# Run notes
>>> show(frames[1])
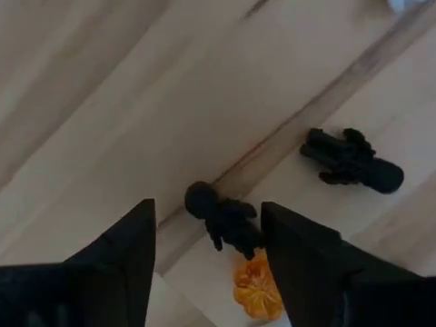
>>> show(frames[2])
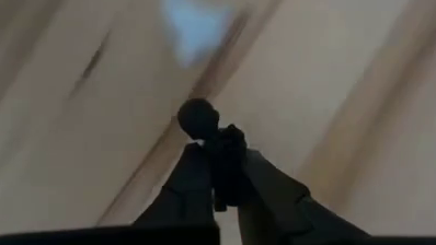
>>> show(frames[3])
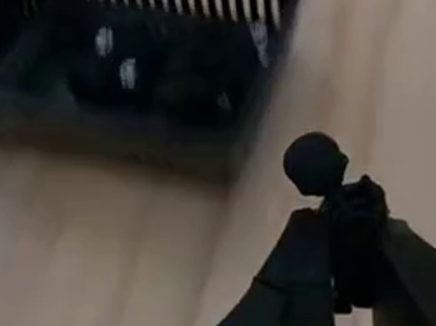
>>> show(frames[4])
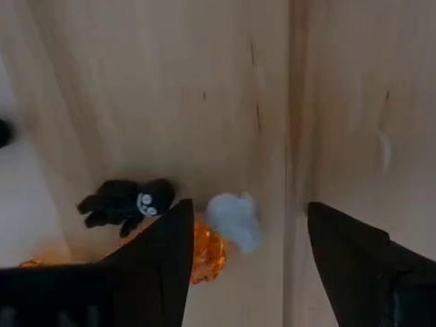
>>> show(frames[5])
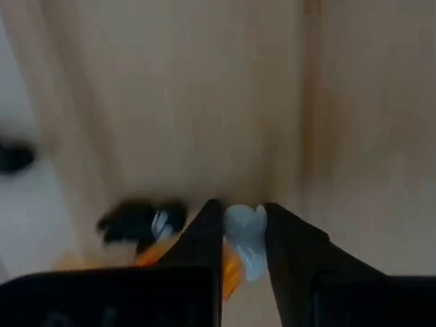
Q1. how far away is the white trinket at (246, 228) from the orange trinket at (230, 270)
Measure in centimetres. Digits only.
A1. 2.1

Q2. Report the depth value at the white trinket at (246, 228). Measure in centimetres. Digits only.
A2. 10.2

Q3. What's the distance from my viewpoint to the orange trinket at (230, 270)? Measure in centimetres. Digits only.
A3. 11.2

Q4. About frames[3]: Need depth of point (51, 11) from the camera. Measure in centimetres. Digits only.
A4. 29.7

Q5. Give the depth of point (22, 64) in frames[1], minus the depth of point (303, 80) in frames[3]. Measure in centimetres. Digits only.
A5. -14.8

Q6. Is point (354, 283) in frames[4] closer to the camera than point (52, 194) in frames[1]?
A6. Yes.

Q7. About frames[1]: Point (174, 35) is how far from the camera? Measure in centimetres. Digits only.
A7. 10.2

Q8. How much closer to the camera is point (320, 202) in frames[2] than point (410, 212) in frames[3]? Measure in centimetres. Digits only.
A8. 6.1

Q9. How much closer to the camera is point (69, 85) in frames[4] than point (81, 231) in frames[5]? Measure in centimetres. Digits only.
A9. 2.4

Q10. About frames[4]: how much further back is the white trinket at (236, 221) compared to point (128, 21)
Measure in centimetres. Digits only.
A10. 2.0

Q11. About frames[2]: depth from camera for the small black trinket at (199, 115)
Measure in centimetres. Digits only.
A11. 10.6

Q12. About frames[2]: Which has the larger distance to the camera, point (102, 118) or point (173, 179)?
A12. point (102, 118)

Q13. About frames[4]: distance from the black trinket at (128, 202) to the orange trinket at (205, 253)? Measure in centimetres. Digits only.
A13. 3.4

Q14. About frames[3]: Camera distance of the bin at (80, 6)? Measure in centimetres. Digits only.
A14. 29.5

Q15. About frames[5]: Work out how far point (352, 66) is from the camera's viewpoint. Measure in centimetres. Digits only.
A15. 8.8

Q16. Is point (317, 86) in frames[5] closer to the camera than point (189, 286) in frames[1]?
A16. Yes.

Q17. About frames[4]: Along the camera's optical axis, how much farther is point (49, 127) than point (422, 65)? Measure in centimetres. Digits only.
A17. 2.2

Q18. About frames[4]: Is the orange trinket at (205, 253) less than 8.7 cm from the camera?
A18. No.

